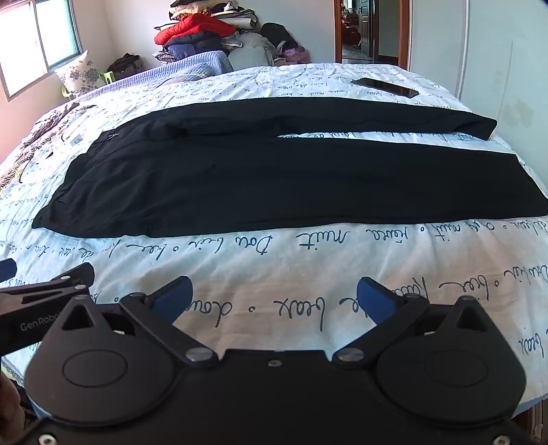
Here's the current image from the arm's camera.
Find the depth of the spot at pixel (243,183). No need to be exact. 11 inches
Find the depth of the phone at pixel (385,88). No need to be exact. 19 inches
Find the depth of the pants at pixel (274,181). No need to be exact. 11 inches
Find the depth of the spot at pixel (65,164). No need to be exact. 17 inches
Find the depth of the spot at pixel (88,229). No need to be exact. 10 inches
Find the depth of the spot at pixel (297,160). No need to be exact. 12 inches
